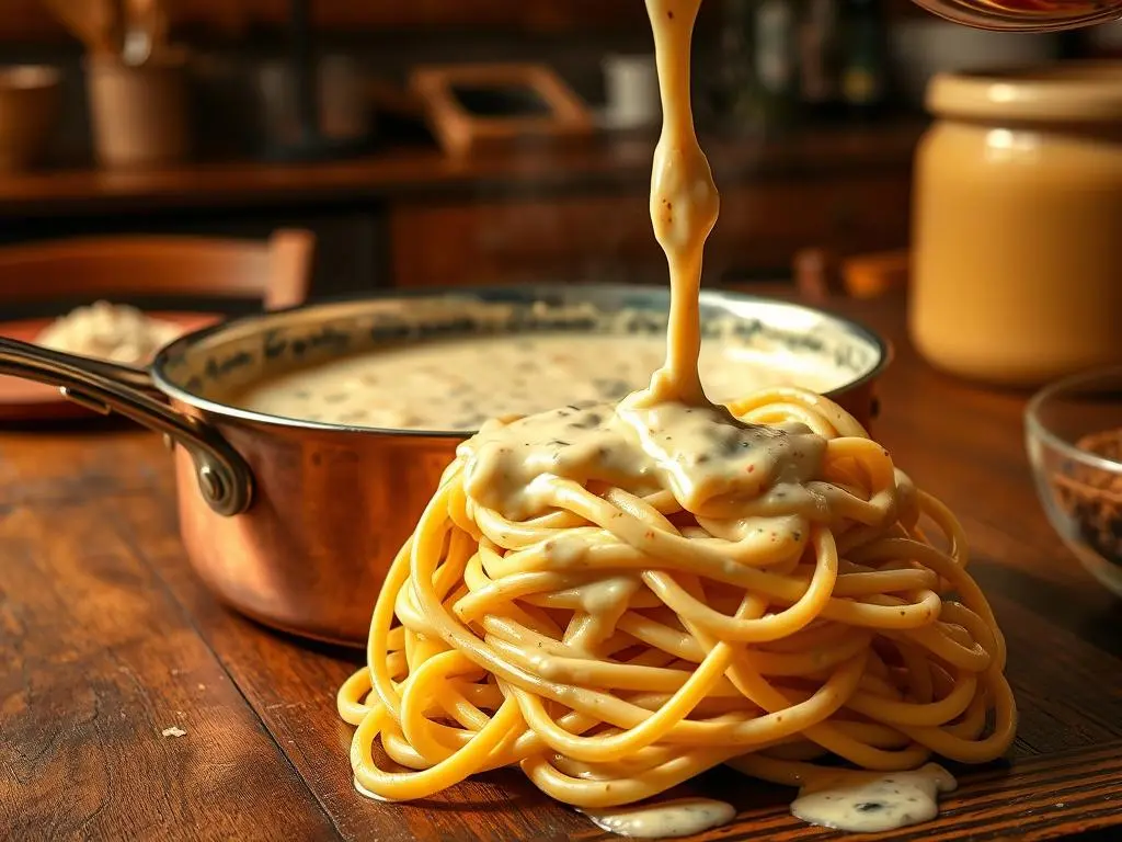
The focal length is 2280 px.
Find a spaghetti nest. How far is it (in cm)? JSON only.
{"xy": [680, 636], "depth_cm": 54.9}
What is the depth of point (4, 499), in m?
0.79
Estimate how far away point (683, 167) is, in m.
0.55
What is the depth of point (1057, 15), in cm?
59.3
